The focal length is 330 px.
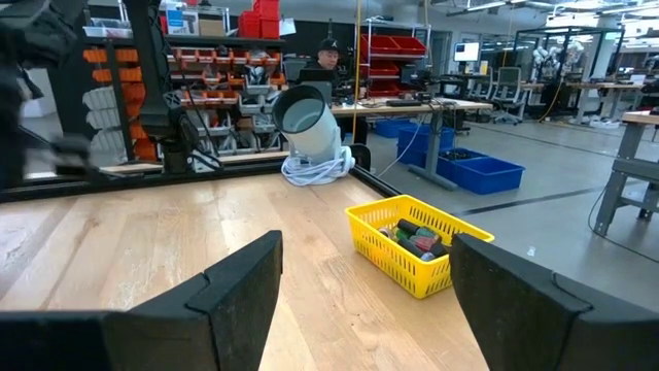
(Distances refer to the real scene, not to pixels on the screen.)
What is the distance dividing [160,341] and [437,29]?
5.589m

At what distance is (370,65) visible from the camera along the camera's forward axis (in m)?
4.483

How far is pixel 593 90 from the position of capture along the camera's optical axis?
4.948m

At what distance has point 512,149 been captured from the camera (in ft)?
13.611

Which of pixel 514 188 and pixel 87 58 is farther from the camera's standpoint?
pixel 514 188

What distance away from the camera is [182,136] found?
2.194ft

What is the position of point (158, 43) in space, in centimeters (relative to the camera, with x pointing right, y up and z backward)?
(-31.7, 26.2, -60.6)

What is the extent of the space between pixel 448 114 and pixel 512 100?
8.757ft

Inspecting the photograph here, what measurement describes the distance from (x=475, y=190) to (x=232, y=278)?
118.60 inches

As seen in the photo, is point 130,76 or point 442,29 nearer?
point 130,76

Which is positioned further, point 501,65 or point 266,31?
point 501,65

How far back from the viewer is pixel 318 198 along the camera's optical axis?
622 millimetres

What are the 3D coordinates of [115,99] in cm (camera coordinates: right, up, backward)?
(-143.8, 58.5, -221.1)

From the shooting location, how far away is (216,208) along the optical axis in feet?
1.878

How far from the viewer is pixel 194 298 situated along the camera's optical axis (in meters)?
0.063

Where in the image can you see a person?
(327, 52)

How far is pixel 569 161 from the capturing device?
369.5 cm

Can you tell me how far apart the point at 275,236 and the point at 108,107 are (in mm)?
2684
